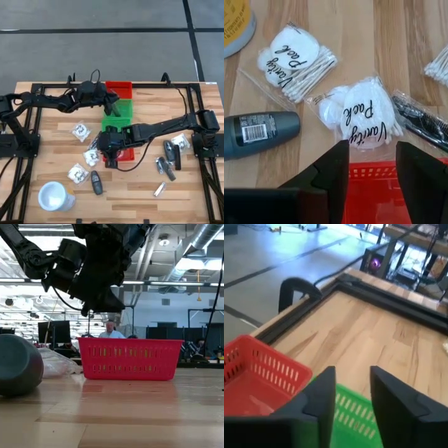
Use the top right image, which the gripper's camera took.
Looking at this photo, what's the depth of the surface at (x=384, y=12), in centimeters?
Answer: Estimated at 28.1 cm.
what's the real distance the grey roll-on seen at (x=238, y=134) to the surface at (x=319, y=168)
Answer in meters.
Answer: I get 0.166 m.
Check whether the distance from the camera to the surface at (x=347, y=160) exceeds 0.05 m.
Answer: yes
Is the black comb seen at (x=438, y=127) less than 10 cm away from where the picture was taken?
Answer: no
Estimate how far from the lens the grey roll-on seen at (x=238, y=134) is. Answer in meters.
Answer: 0.210 m, roughly.
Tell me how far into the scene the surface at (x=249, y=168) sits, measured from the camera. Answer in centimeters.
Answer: About 23.6 cm.
